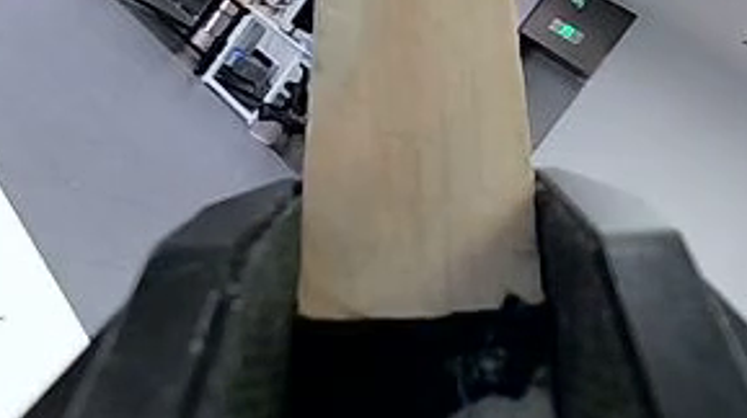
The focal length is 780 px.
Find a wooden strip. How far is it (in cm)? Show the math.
Position in the image: (420, 148)
Edge pixels: (319, 7), (513, 7)
Size in pixels = 513 - 319 = 194 px
True size ≈ 2.6 cm
Distance = focal length · true size / size in pixels = 780 · 2.6 / 194 = 10.5 cm
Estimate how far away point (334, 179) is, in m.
0.096
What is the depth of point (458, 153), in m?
0.098
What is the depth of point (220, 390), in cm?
6.4
